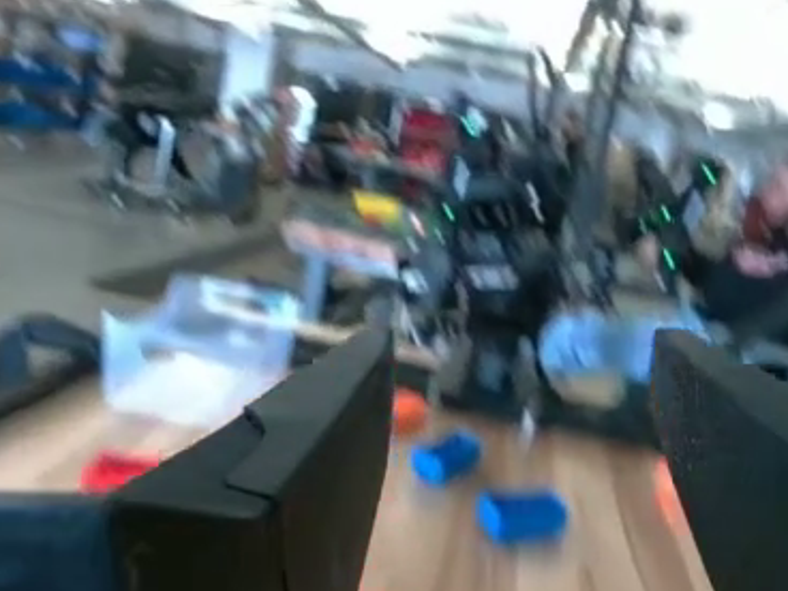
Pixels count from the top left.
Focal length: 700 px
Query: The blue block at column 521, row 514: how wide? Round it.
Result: Roughly 4 cm.
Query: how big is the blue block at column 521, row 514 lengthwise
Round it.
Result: Roughly 7 cm.
